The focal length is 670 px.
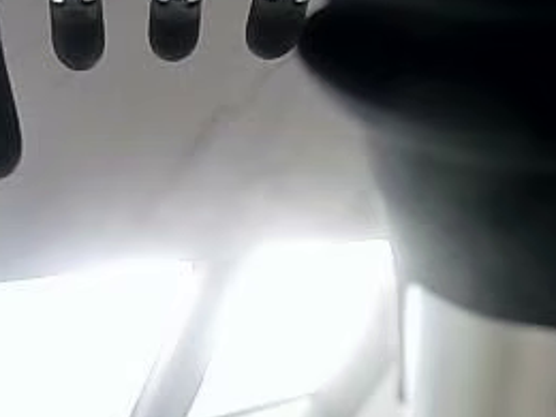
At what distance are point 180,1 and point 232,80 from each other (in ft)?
2.963

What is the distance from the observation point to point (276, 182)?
4.198 ft

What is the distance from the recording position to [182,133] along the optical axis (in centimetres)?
106.5

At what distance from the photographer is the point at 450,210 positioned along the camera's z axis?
0.065 m

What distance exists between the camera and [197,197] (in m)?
1.180

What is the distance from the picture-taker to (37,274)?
1072mm

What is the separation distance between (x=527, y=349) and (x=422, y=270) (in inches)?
0.47

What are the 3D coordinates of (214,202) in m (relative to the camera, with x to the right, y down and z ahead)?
(-0.121, -0.013, 1.211)

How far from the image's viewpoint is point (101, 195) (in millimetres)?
1047

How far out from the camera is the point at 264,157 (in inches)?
47.74

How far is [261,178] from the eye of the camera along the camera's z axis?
1250mm

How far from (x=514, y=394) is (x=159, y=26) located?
134 mm

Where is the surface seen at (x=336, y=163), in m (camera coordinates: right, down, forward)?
(0.109, -0.092, 1.354)

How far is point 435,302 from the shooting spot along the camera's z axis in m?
0.073

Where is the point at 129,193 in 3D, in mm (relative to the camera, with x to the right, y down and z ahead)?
(-251, -26, 1077)

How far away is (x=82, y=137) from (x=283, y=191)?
46.9 centimetres
